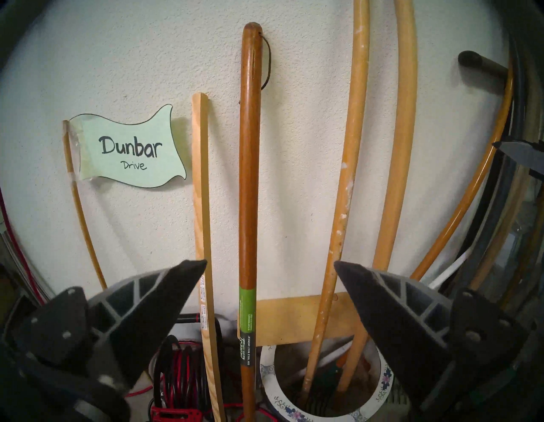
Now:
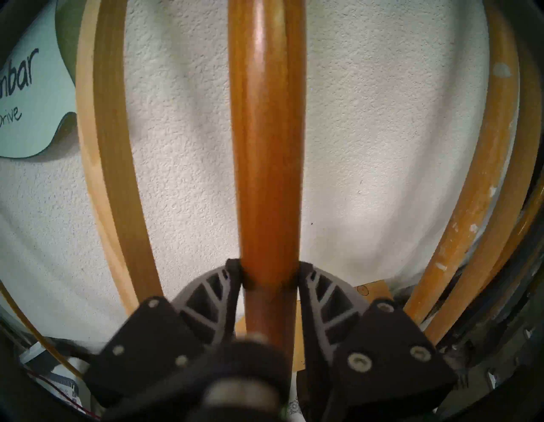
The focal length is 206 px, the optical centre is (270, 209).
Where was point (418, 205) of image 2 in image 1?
[358, 230]
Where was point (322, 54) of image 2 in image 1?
[281, 157]
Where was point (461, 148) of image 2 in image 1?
[381, 194]
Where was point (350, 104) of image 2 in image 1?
[297, 177]
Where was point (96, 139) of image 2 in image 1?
[200, 192]
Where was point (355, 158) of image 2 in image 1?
[305, 201]
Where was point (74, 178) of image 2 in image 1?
[167, 201]
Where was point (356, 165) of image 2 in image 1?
[306, 204]
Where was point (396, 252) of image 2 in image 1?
hidden
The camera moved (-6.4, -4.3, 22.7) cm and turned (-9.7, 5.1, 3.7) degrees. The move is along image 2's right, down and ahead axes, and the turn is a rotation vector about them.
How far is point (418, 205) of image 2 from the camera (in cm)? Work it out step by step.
Same point in image 1: (358, 230)
Lens distortion: too large to triangulate
Estimated depth ≈ 32.2 cm
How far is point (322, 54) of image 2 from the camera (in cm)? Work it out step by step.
Same point in image 1: (281, 157)
Lens distortion: too large to triangulate
Estimated depth ≈ 15.5 cm
